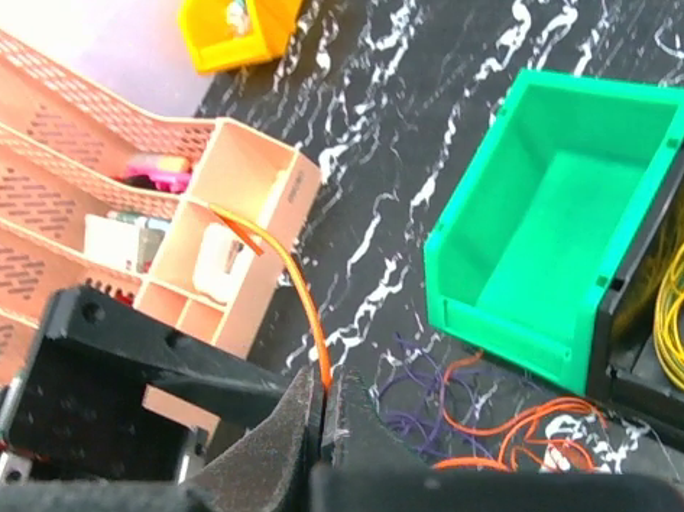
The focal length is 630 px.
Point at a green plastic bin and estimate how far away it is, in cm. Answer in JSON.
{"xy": [570, 164], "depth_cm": 46.4}
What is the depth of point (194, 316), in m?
0.55
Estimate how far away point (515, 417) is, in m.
0.42
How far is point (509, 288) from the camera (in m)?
0.46
